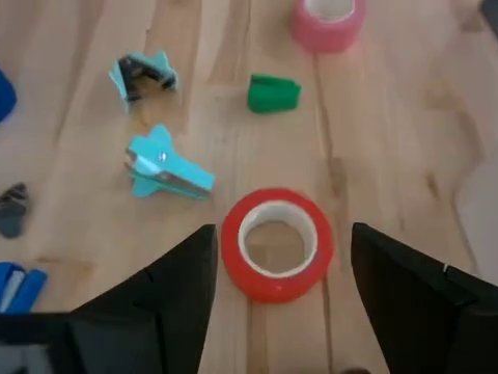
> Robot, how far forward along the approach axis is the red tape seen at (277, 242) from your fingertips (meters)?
0.087
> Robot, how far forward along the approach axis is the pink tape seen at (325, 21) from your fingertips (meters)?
0.206
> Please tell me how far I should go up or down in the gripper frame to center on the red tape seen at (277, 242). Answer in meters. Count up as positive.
-0.049
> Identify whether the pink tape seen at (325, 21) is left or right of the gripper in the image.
right
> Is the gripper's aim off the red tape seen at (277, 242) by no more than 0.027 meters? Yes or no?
No
